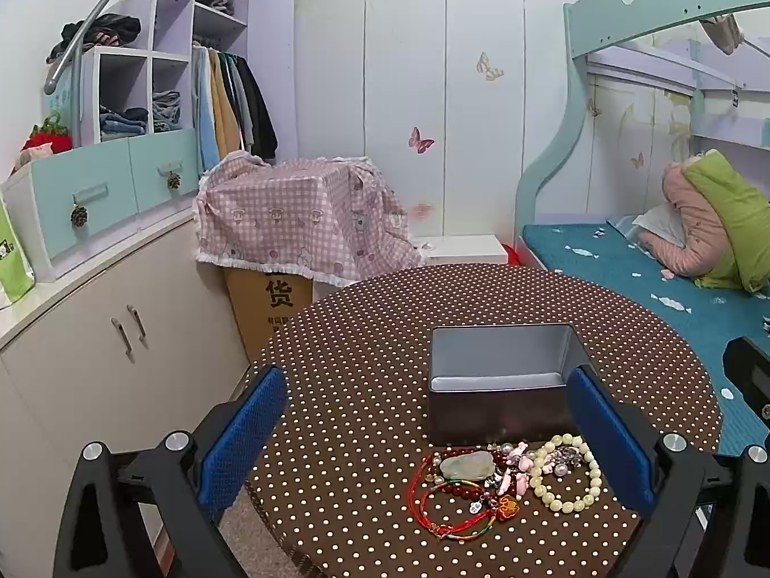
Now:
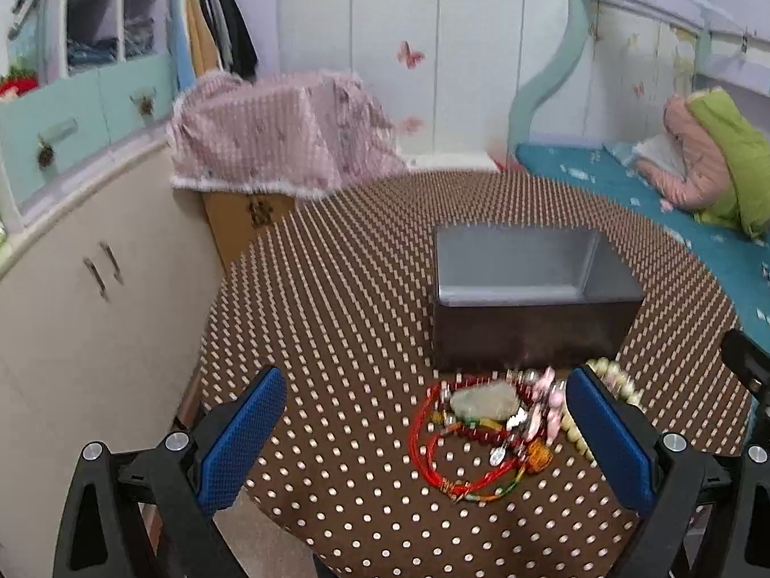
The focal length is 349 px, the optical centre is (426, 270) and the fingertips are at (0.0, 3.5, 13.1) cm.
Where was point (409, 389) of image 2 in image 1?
[409, 456]
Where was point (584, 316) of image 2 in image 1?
[554, 398]
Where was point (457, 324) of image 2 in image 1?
[447, 406]
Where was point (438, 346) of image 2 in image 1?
[432, 423]
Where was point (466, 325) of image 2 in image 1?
[455, 407]
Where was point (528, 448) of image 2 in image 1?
[499, 501]
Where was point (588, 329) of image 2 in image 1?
[558, 409]
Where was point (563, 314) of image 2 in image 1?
[536, 397]
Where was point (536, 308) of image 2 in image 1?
[513, 393]
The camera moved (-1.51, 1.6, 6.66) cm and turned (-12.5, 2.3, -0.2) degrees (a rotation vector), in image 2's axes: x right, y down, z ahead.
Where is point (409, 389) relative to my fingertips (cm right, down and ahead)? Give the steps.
In image 1: (409, 456)
Lens distortion: too large to triangulate
Depth by eye ≈ 22.7 cm
Right of the camera ≈ -1.1 cm
Down from the camera ≈ 8.1 cm
Offset = (right, down, depth) − fingertips = (-1.1, 8.1, 22.7) − (0.0, 3.5, 13.1) = (-1.1, 4.6, 9.6) cm
Between the fingers? no
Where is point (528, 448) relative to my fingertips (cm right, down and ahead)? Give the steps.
In image 1: (499, 501)
Lens distortion: noticeable, but triangulation still works here
Without the rotation = (499, 501) rotated by (12.5, -2.3, 0.2) degrees = (477, 403)
Shift in x = 477 − 528 = -51 px
Pixels from centre = 477 − 426 = 51 px
Depth = (focal length × move right − pixels from centre × move ahead) ÷ shift = (349 × (-1.51) − 51 × 6.66) ÷ (-51) = (-526.99 − 339.66) ÷ (-51) = -866.65 ÷ (-51) = 17.0 cm
Right of the camera ≈ 5.7 cm
Down from the camera ≈ 10.0 cm
Offset = (right, down, depth) − fingertips = (5.7, 10.0, 17.0) − (0.0, 3.5, 13.1) = (5.7, 6.5, 3.9) cm
Between the fingers? no
